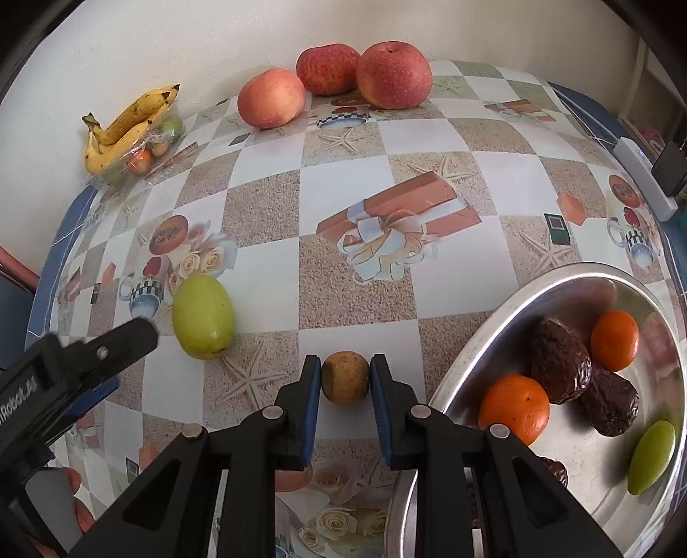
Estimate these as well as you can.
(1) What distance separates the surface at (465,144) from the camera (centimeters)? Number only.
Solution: 17.1
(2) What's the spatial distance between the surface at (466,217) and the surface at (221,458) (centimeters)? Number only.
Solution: 17.6
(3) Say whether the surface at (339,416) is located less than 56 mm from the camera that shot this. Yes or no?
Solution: No.
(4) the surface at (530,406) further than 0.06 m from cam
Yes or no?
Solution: Yes.
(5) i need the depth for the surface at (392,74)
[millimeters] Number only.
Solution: 171
